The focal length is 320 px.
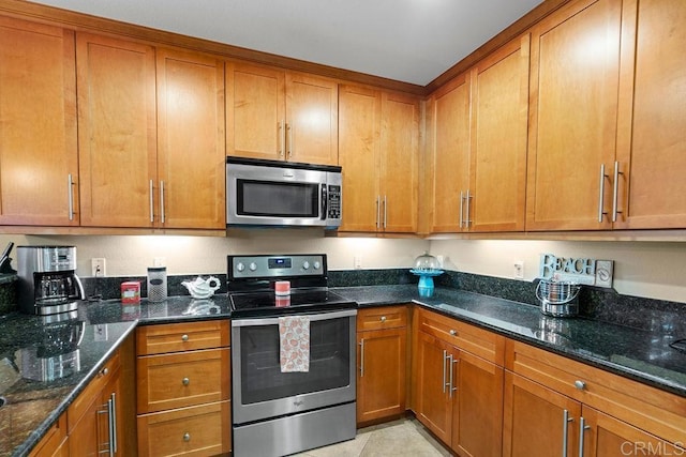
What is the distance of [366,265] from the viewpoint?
2762mm

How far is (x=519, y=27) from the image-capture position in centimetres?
175

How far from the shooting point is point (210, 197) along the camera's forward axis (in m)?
2.05

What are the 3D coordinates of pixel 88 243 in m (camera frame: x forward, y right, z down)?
(2.08, -1.67, 0.10)

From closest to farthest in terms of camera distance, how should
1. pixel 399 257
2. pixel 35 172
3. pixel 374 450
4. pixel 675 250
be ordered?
1. pixel 675 250
2. pixel 35 172
3. pixel 374 450
4. pixel 399 257

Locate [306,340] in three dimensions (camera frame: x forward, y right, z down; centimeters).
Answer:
(193, -22, 68)

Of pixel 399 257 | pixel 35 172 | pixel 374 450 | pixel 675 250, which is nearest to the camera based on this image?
pixel 675 250

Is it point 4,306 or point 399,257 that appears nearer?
point 4,306

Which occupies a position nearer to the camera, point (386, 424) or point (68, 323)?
point (68, 323)

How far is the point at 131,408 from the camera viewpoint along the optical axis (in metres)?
1.65

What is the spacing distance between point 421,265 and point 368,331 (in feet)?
2.62

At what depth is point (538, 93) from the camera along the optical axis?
66.0 inches

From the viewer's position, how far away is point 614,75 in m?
1.34

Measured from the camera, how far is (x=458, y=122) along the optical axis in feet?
7.36

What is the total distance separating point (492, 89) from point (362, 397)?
7.11ft

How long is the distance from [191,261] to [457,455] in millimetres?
2118

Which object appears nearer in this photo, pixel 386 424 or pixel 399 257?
pixel 386 424

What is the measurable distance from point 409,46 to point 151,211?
190 cm

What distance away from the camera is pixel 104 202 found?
6.05ft

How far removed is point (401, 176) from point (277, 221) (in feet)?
3.47

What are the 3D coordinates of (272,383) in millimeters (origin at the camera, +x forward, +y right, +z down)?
(1907, -422, 934)

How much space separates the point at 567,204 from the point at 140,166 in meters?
2.33

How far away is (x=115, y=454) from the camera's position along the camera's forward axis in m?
1.43
